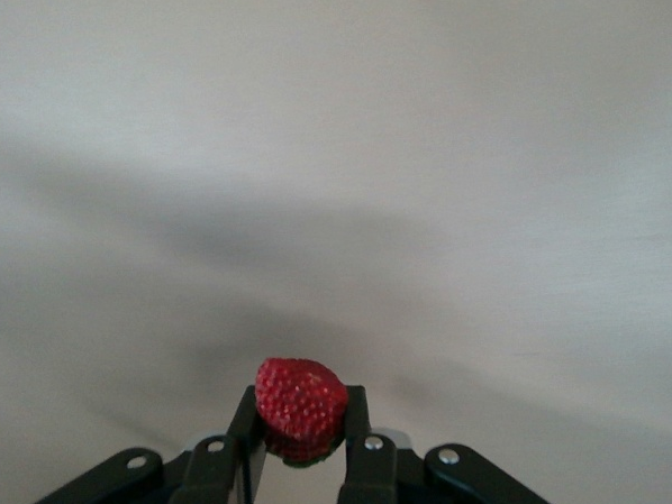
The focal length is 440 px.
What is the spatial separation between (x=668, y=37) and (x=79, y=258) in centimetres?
35.0

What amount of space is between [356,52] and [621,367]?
0.697 ft

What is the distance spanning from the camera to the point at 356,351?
0.241m

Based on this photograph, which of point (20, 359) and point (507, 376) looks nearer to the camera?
point (507, 376)

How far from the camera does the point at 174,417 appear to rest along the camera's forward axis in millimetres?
266

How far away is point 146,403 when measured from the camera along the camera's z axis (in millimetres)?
271

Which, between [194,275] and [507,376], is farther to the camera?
[194,275]

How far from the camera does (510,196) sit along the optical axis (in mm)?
222

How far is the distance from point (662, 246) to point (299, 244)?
0.182m

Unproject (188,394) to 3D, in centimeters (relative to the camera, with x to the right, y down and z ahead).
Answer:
(-9.0, 8.7, 26.4)

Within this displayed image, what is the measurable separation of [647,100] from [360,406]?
0.655 ft

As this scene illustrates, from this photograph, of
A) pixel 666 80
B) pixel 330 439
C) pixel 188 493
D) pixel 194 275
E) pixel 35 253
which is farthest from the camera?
pixel 35 253

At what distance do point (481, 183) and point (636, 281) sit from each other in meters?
0.088

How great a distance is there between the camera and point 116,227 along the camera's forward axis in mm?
274

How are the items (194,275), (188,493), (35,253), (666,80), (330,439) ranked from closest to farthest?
(188,493) → (330,439) → (666,80) → (194,275) → (35,253)

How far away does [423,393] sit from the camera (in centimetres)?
23.3

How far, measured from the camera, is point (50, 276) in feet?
0.938

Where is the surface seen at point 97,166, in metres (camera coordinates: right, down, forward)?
(-0.153, -0.055, 0.276)

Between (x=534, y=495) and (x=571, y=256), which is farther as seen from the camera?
(x=571, y=256)

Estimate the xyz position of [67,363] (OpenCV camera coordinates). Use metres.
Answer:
(-0.177, 0.073, 0.283)

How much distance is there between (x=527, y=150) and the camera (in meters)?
0.220

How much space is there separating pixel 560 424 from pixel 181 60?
0.294 metres

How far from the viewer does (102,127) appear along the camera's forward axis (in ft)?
0.903
